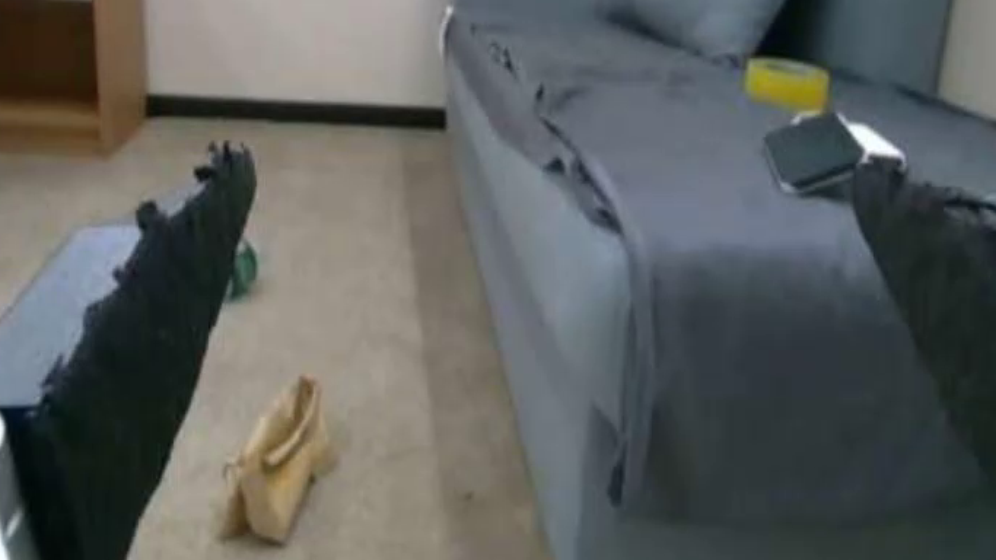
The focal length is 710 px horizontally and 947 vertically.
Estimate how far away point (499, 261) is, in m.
1.001
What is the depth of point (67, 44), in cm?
182.5
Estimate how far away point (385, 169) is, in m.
1.736
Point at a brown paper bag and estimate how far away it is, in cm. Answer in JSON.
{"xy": [286, 454], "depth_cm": 77.1}
